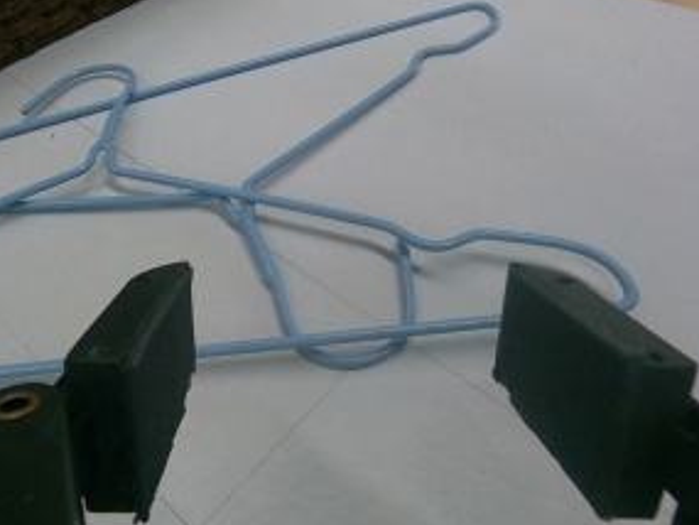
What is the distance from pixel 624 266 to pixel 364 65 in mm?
174

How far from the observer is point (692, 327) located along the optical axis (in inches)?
7.73

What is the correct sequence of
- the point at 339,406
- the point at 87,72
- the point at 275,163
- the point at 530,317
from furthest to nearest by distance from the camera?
the point at 87,72 → the point at 275,163 → the point at 339,406 → the point at 530,317

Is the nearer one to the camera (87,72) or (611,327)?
(611,327)

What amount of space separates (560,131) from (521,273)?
19.3 centimetres

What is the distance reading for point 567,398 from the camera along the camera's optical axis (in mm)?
85

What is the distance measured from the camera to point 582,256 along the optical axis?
218 mm

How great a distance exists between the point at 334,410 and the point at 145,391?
10.9 cm

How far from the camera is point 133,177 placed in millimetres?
241

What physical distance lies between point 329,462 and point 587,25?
30.1 cm

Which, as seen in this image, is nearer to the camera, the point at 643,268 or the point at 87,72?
the point at 643,268

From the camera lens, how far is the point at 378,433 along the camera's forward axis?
0.553 feet

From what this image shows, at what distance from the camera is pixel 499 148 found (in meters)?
0.26

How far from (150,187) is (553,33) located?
0.25 m

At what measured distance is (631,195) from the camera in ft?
0.79

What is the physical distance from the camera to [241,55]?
31.3 cm

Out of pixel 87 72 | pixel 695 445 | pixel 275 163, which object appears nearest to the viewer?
pixel 695 445

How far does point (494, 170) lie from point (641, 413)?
0.19m

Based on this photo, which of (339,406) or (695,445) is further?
(339,406)

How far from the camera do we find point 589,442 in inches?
3.17

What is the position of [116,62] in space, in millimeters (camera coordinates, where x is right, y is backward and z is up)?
(-140, -308, 120)

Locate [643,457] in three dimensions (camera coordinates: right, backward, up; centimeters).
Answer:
(4.0, -7.6, -2.7)

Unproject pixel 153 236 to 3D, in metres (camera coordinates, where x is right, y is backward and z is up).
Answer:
(-0.084, -0.220, 0.011)
